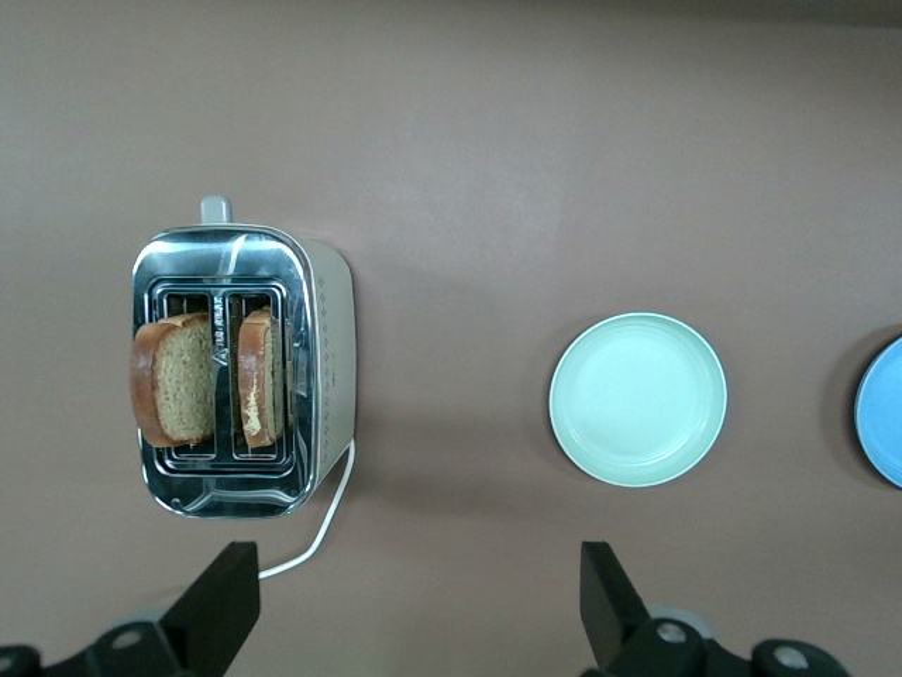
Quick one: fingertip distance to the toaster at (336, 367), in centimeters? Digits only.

38.0

